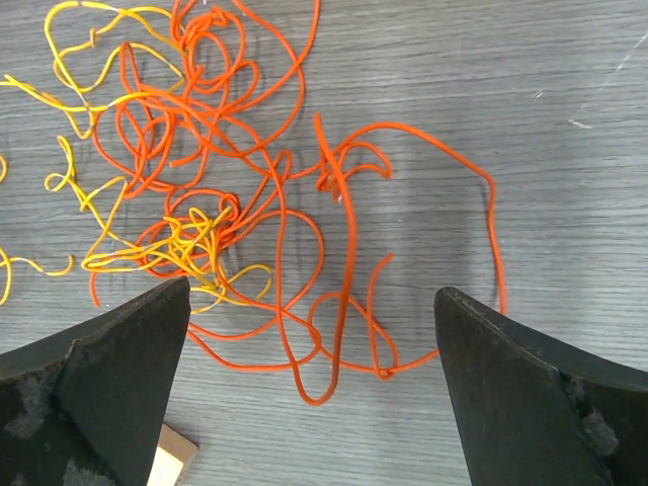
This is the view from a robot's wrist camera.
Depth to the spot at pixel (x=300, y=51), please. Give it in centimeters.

The spot at pixel (x=300, y=51) sits about 18.7 cm away.

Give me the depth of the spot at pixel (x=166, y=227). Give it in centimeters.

I'd estimate 20.3 cm.

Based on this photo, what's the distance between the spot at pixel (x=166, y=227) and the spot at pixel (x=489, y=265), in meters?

0.143 m or so.

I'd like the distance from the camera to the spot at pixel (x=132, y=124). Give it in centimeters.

Looks like 20.5 cm.

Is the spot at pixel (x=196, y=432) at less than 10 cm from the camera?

no

